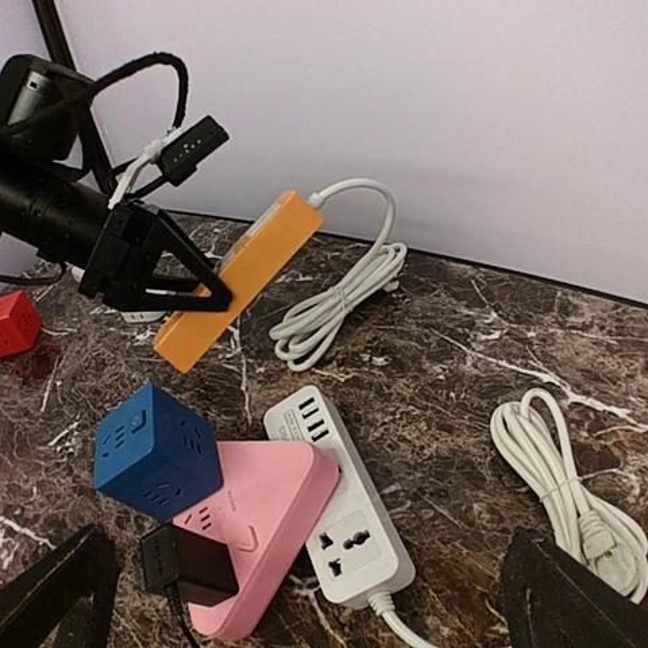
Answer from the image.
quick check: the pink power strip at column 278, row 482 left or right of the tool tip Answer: Should be left.
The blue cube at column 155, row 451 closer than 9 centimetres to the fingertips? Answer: no
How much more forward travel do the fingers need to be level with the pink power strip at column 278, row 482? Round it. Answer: 13 centimetres forward.
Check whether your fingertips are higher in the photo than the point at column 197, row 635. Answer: Yes.
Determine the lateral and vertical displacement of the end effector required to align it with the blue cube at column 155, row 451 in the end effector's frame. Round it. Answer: Move 9 centimetres left and 8 centimetres down.
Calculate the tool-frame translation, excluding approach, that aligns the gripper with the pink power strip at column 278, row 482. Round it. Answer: You'd move 2 centimetres left and 11 centimetres down.
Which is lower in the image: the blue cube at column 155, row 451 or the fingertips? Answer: The fingertips are lower in the image.
